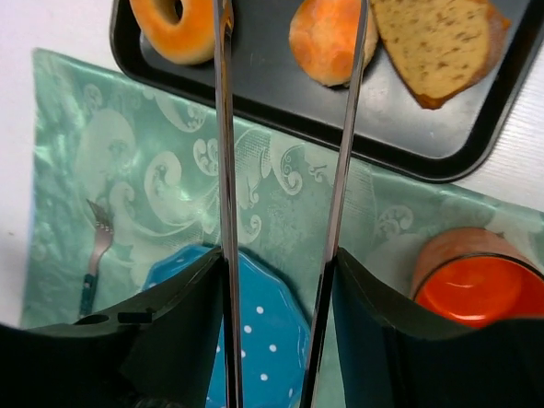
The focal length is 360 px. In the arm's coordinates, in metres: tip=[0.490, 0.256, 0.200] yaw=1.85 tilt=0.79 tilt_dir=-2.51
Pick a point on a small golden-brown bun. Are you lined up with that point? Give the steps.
Small golden-brown bun: at (324, 25)
Spot straight below the gripper: (352, 205)
Error right in the picture ≈ -0.018 m
Error up in the picture ≈ 0.134 m
Picture right, in the arm's axes = (cos(yaw), sin(yaw)) = (cos(1.85), sin(1.85)) = (-0.276, 0.961)
Picture up, in the arm's axes = (-sin(yaw), cos(yaw)) = (-0.961, -0.276)
Move = error right · picture right + error up · picture up = -0.018 · (-0.276, 0.961) + 0.134 · (-0.961, -0.276) = (-0.124, -0.054) m
Target = tip + move = (0.490, 0.256) + (-0.124, -0.054) = (0.366, 0.202) m
Length of the move = √((-0.124)² + (-0.054)²) = 0.135 m
Lined up (within 0.02 m)? 0.135 ≥ 0.02, so no
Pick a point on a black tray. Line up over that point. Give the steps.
Black tray: at (440, 145)
Spot straight below the gripper: (352, 205)
Error right in the picture ≈ 0.067 m
Error up in the picture ≈ 0.052 m
Picture right, in the arm's axes = (cos(yaw), sin(yaw)) = (cos(1.85), sin(1.85)) = (-0.276, 0.961)
Picture up, in the arm's axes = (-sin(yaw), cos(yaw)) = (-0.961, -0.276)
Move = error right · picture right + error up · picture up = 0.067 · (-0.276, 0.961) + 0.052 · (-0.961, -0.276) = (-0.068, 0.050) m
Target = tip + move = (0.490, 0.256) + (-0.068, 0.050) = (0.422, 0.306) m
Length of the move = √((-0.068)² + 0.050²) = 0.084 m
Lined up to begin with (within 0.02 m)? 0.084 ≥ 0.02, so no
